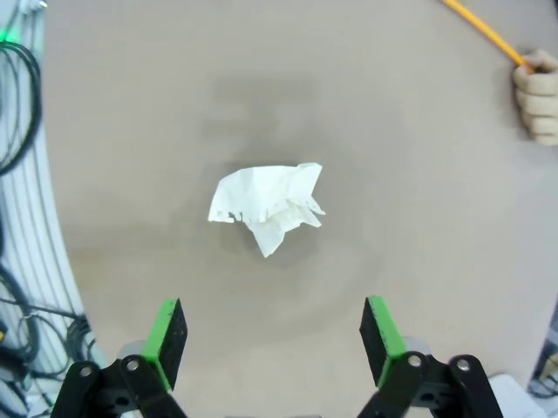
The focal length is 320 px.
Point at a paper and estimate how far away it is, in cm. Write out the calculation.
Pixel: (268, 198)
Opposite edges: (208, 216), (319, 207)
Size in the image = sqrt((319 - 208)^2 + (216 - 207)^2) = 111 px
Real size: about 8.1 cm
Distance from the camera = focal length * real size / size in the image = 320 * 8.1 / 111 = 23.4 cm
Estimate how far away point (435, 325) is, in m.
0.301
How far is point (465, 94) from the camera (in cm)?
24.6
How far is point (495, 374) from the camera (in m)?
0.338
